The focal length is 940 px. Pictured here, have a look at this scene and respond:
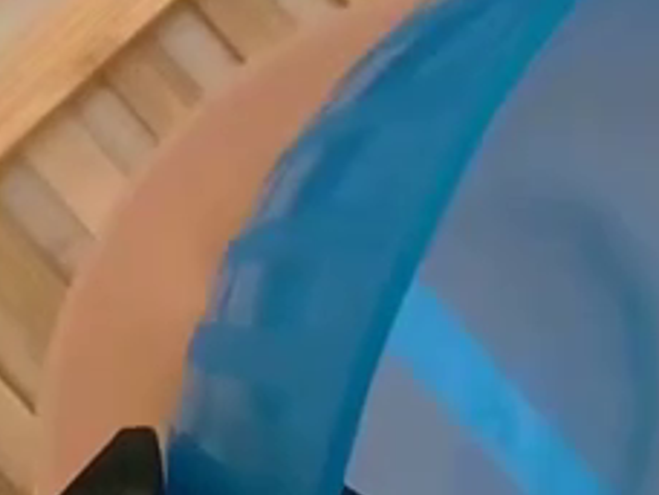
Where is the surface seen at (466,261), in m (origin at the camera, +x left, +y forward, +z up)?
(-0.020, 0.152, -0.002)

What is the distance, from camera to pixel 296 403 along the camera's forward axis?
0.077 metres

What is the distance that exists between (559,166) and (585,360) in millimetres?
37

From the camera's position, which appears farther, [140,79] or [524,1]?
[140,79]

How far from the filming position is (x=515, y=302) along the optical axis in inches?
6.22

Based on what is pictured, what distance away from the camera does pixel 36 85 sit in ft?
0.665

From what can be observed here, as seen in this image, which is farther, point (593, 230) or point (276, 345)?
point (593, 230)

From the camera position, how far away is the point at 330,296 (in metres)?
0.079

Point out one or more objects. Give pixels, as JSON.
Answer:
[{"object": "peach bowl", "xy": [143, 270]}]

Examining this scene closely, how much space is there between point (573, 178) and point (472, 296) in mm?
23

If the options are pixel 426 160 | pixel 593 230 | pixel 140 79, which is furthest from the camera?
pixel 140 79

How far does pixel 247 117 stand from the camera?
20.4 centimetres

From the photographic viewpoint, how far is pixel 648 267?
0.162 metres

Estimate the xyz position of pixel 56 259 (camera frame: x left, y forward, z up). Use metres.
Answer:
(0.062, 0.207, -0.002)

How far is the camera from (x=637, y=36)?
0.438 feet

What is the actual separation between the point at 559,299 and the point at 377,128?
82mm

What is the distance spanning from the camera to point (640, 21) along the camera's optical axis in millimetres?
132
